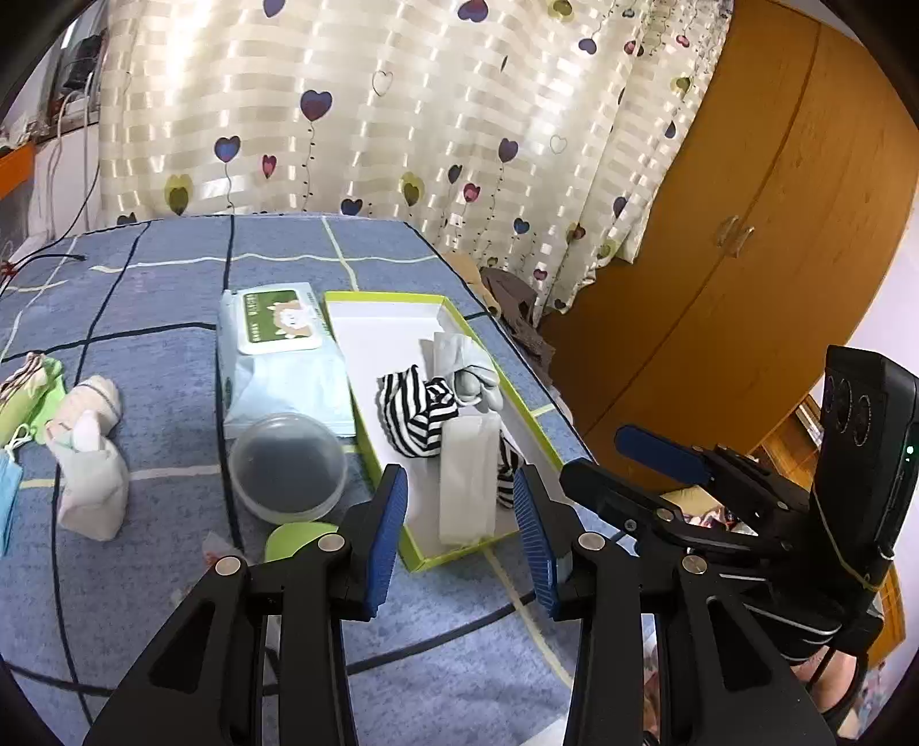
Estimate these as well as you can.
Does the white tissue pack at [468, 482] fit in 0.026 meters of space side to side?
No.

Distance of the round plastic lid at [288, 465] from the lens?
0.181 meters.

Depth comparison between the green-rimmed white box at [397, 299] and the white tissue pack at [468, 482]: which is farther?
The green-rimmed white box.

